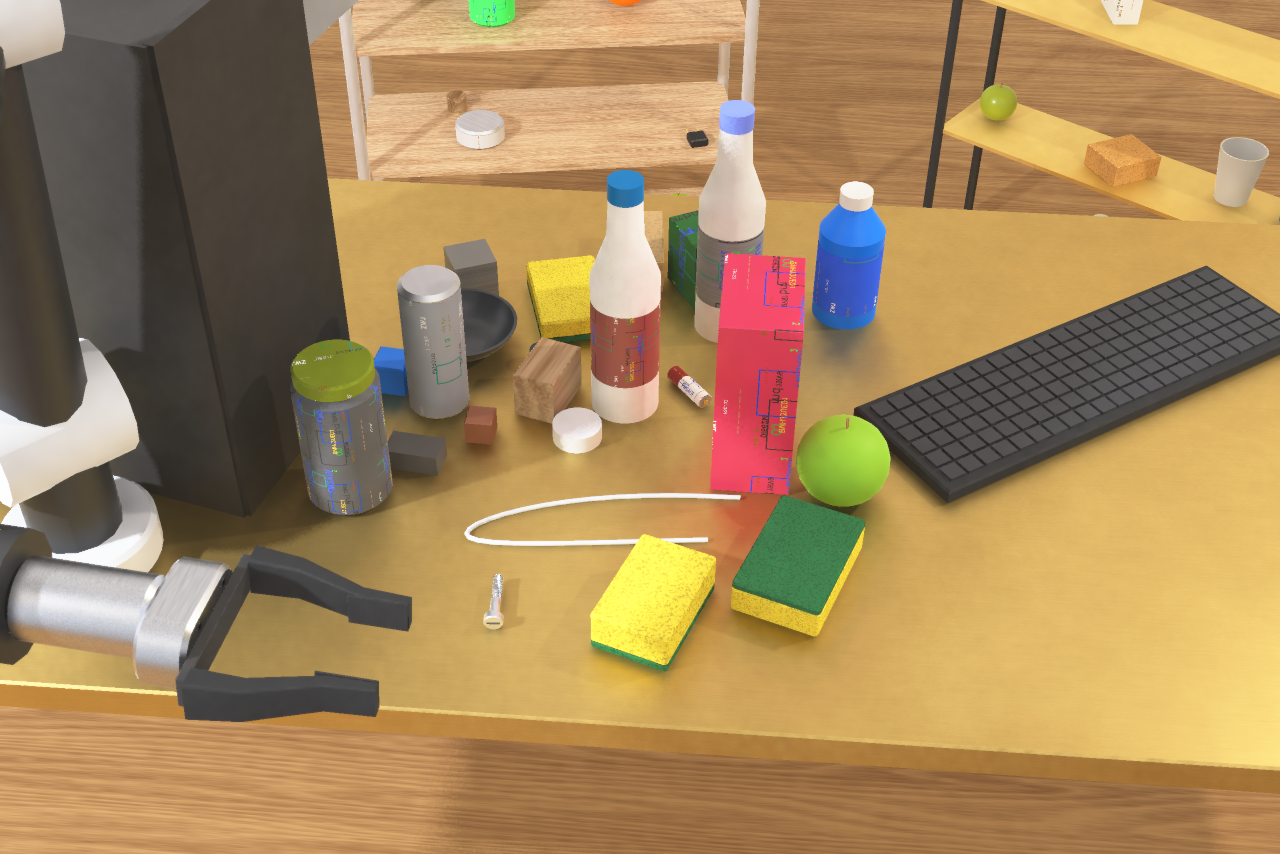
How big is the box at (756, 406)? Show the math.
Actual span ≈ 19.7 cm
Opposite edges: (751, 491), (765, 256)
Span in the image = √((765 - 751)² + (491 - 256)²) = 235 px
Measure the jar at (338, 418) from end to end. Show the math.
Actual span ≈ 14.6 cm
Opposite edges: (329, 340), (351, 514)
Span in the image = √((351 - 329)² + (514 - 340)²) = 175 px
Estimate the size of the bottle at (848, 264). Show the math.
Actual span ≈ 14.2 cm
Opposite edges: (841, 328), (857, 182)
Span in the image = √((857 - 841)² + (328 - 182)²) = 147 px
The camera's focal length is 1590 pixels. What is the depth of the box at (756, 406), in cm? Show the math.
Distance = focal length · actual span / span in the image = 1590 · 19.7 / 235 = 133.3 cm
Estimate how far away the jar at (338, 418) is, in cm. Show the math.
Distance = focal length · actual span / span in the image = 1590 · 14.6 / 175 = 132.7 cm
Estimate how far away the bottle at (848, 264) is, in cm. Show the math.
Distance = focal length · actual span / span in the image = 1590 · 14.2 / 147 = 153.6 cm
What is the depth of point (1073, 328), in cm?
148.4
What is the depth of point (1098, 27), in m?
2.51
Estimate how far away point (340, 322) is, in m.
1.39
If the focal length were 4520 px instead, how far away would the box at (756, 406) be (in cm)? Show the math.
Distance = focal length · actual span / span in the image = 4520 · 19.7 / 235 = 378.9 cm
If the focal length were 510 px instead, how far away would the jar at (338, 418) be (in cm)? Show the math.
Distance = focal length · actual span / span in the image = 510 · 14.6 / 175 = 42.5 cm
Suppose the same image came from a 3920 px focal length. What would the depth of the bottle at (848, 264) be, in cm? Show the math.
Distance = focal length · actual span / span in the image = 3920 · 14.2 / 147 = 378.7 cm
